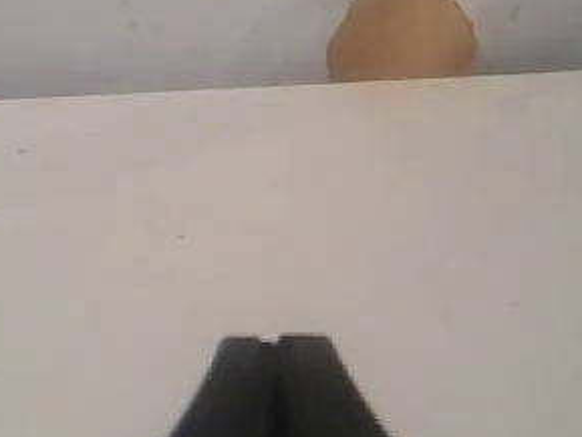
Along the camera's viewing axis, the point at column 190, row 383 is 428 mm out.
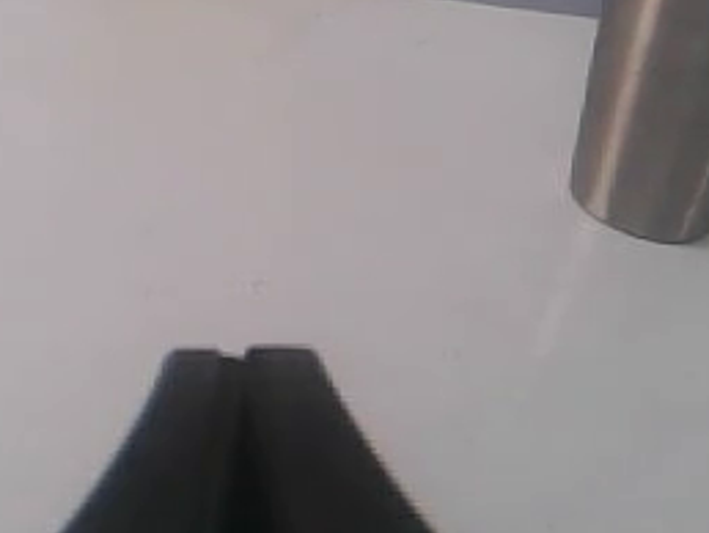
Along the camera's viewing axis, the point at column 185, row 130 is 558 mm out.
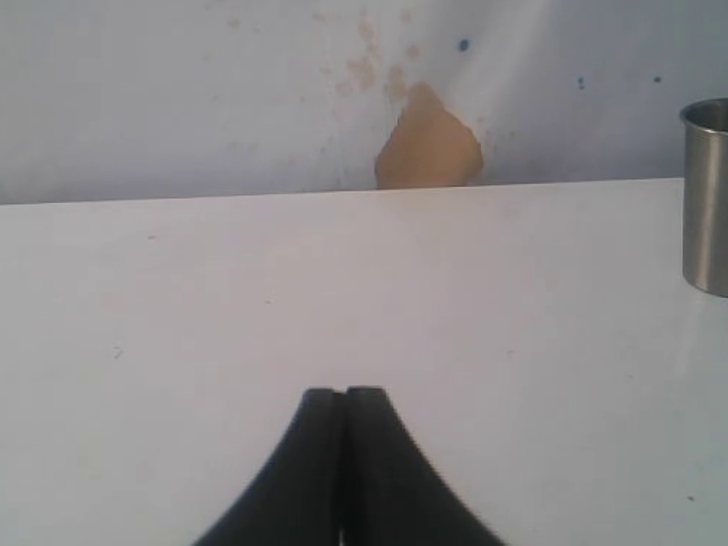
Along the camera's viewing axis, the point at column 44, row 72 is 714 mm out.
